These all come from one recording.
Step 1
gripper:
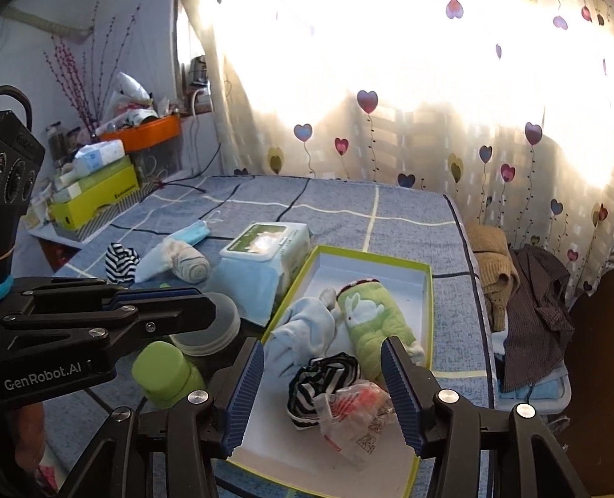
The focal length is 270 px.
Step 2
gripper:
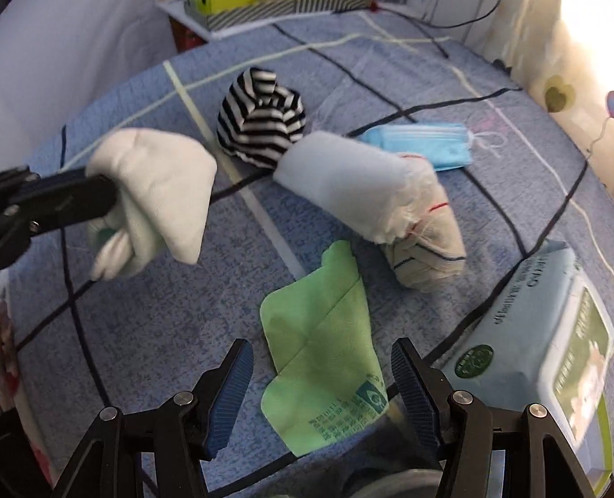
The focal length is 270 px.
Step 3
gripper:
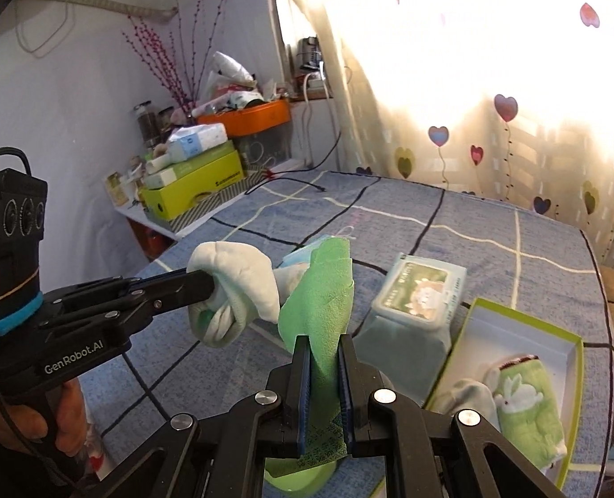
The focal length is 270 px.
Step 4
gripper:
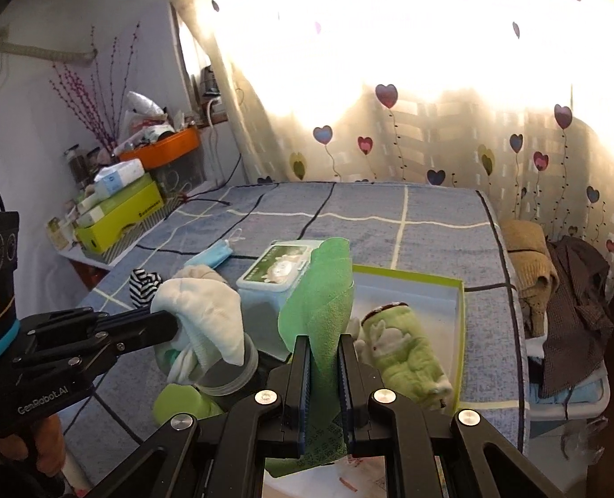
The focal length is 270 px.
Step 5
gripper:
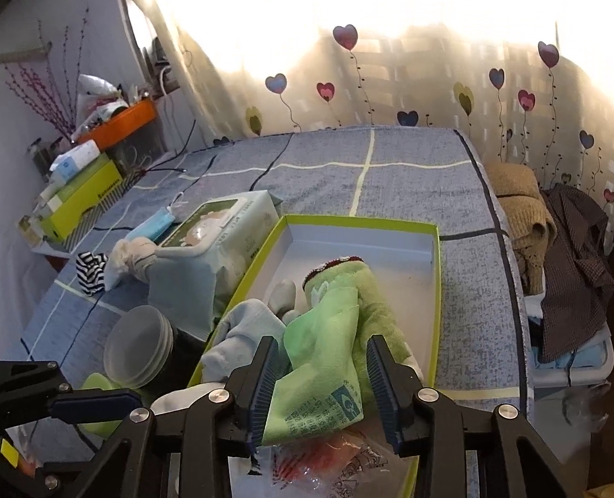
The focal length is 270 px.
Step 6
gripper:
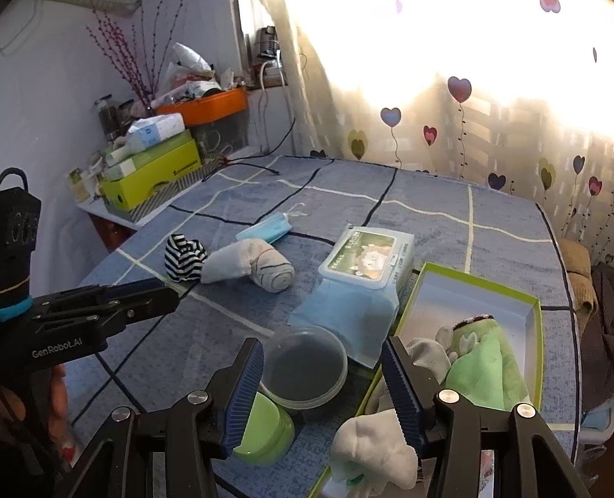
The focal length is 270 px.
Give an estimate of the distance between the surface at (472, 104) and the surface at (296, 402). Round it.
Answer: 26 inches
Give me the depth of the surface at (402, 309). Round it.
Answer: 11 inches
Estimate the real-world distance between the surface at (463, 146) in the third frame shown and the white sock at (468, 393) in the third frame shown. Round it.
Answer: 21 inches
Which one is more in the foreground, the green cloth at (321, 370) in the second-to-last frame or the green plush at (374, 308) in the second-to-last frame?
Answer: the green cloth
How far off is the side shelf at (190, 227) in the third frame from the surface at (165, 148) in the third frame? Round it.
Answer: 17 inches
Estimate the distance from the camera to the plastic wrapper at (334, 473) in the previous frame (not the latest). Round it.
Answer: 4 inches
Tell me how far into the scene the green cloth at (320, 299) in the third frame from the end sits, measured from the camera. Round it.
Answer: 5 inches
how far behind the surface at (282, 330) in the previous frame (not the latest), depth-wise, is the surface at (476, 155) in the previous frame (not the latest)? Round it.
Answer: 7 inches
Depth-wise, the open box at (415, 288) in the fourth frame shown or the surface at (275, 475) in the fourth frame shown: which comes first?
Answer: the surface at (275, 475) in the fourth frame shown
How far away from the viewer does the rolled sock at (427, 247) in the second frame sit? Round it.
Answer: 5 inches
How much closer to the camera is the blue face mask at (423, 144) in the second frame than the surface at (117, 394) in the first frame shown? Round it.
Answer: 2 inches
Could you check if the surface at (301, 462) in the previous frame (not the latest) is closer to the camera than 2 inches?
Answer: no
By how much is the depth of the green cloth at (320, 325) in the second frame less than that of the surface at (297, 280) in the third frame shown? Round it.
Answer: 6 inches
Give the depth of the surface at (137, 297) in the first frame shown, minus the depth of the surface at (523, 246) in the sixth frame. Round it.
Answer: -8 inches
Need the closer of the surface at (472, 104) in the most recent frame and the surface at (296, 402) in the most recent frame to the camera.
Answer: the surface at (296, 402) in the most recent frame
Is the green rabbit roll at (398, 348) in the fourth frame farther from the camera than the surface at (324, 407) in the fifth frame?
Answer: yes
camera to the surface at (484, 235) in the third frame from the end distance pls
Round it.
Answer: 15 inches
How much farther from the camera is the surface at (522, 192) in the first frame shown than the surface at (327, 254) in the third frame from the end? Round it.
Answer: 18 inches
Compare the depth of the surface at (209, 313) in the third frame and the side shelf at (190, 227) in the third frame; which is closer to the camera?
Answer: the surface at (209, 313) in the third frame
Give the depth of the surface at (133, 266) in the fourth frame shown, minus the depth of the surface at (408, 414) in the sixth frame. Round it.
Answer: 18 inches
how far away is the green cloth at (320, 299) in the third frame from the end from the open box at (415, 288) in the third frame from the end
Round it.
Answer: 9 inches
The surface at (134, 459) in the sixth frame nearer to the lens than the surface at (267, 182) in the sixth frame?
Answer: yes
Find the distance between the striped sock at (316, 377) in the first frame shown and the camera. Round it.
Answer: 8 inches
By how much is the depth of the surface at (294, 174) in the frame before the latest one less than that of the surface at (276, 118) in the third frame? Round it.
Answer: 14 inches
